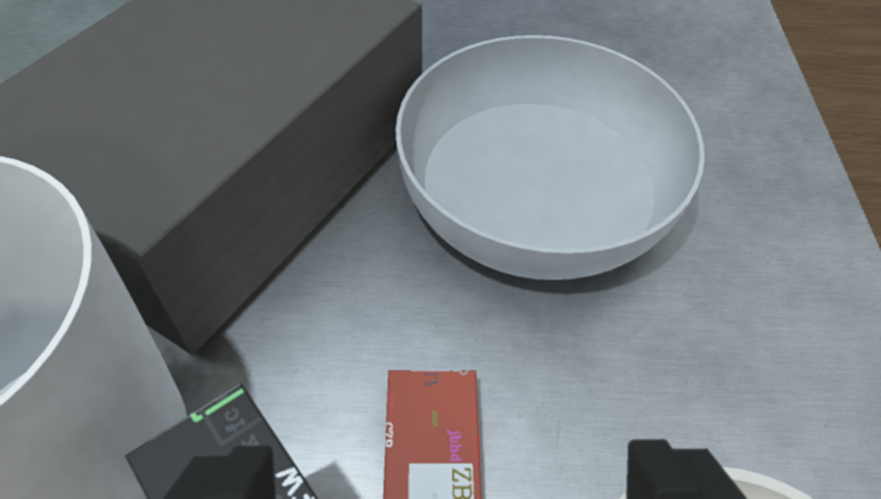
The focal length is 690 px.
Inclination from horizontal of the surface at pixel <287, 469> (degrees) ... 1
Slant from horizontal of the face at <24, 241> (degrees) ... 87
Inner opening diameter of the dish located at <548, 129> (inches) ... 5
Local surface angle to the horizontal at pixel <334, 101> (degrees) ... 90
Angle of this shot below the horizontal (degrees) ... 54
